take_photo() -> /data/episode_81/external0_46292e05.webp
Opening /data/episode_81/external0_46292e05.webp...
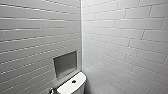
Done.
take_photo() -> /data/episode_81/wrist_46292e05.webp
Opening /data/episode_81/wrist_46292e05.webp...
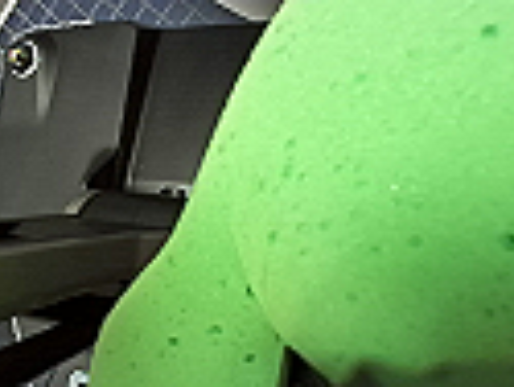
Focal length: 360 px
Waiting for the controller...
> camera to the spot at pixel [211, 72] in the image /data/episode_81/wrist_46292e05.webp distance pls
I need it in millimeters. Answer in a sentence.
It's 502 mm away.
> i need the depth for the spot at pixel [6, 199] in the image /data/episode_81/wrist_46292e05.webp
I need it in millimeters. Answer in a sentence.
The depth is 506 mm.
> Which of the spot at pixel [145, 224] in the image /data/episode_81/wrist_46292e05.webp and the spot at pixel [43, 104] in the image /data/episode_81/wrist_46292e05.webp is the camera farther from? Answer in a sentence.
The spot at pixel [43, 104] in the image /data/episode_81/wrist_46292e05.webp lies farther out.
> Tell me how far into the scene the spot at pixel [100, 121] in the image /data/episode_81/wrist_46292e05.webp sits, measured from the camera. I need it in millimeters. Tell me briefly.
486 mm, roughly.
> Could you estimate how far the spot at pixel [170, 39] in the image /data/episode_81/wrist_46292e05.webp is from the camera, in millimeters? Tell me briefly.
Roughly 536 mm.
